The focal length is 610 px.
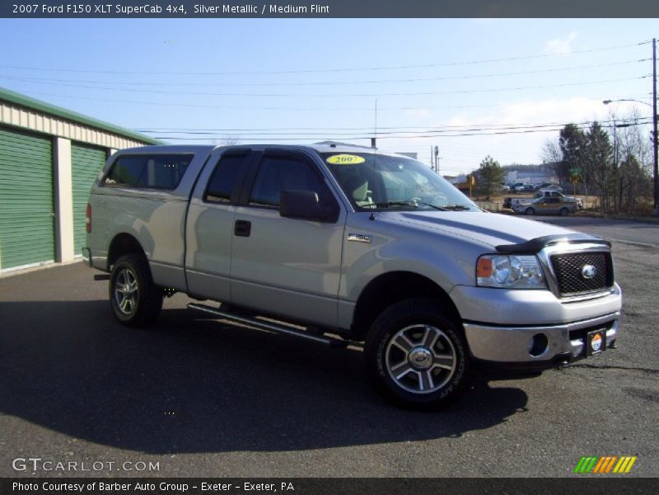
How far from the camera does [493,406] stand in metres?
4.69

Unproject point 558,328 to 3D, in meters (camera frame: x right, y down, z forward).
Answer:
(1.57, 0.56, 4.17)

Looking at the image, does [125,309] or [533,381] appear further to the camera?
[125,309]

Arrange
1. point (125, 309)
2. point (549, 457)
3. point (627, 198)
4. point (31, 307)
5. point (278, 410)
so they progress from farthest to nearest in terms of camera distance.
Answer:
point (627, 198) → point (31, 307) → point (125, 309) → point (278, 410) → point (549, 457)

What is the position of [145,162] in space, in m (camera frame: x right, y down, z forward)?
(-2.19, -1.00, 7.22)

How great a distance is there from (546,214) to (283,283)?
45431mm

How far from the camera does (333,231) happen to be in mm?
5016

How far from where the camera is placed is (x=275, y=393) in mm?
4914

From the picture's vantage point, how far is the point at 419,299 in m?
4.59

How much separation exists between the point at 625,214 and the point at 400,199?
149 feet

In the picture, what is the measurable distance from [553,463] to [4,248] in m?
11.2

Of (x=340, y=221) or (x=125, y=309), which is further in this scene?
(x=125, y=309)

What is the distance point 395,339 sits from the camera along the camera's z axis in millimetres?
4559

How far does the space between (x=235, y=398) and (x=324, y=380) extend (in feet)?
2.88

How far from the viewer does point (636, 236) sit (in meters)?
24.3

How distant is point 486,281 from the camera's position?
4.21 meters

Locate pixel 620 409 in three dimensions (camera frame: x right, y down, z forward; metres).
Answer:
(2.22, 1.24, 4.64)

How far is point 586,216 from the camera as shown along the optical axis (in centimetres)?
4584

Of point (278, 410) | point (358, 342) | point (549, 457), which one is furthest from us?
point (358, 342)

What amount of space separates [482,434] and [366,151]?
2.90m

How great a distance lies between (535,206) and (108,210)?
4425 cm

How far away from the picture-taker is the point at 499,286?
4.18m
